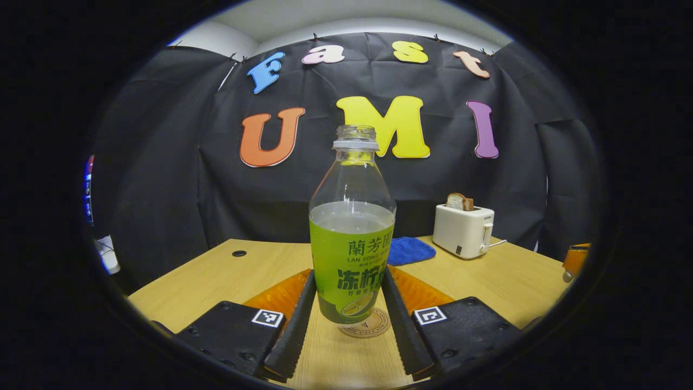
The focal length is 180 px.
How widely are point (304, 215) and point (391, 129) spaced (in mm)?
458

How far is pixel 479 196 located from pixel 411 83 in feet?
1.967

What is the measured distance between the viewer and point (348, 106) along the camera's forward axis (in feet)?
1.834

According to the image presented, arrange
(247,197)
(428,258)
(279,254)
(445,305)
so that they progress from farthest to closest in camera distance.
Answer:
(247,197)
(279,254)
(428,258)
(445,305)

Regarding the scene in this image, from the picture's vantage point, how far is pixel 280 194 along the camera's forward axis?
583 mm

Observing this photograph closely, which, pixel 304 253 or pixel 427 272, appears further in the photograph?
pixel 304 253

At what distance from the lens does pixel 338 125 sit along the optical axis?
568mm

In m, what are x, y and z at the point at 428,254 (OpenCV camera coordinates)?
(0.231, 0.176, 0.423)

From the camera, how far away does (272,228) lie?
1.979ft

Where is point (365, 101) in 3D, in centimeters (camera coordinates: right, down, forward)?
(7.4, -41.6, 55.3)

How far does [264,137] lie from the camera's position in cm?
59.7

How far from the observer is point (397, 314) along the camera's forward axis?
7.7 centimetres

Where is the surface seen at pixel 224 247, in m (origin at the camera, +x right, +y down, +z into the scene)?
(-0.428, 0.197, 0.482)

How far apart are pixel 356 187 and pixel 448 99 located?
0.756m

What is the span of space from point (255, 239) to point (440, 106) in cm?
96.7

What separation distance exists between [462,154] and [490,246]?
39.8 cm

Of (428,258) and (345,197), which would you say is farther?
(428,258)

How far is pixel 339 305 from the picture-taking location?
114mm

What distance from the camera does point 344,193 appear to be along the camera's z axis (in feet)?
0.338

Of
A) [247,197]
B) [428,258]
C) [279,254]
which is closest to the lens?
[428,258]

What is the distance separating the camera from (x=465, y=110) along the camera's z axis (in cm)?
51.0

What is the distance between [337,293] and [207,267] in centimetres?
45.4

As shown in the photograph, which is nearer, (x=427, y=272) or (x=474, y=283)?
(x=474, y=283)
